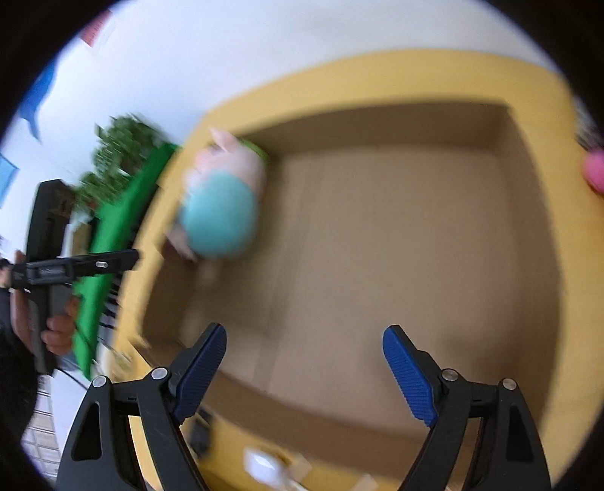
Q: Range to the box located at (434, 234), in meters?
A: 0.206 meters
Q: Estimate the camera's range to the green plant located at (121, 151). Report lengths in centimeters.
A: 77.4 centimeters
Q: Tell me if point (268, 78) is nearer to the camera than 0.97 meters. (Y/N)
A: Y
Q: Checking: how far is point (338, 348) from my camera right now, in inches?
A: 8.3 inches
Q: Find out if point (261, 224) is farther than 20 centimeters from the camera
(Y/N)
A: Y
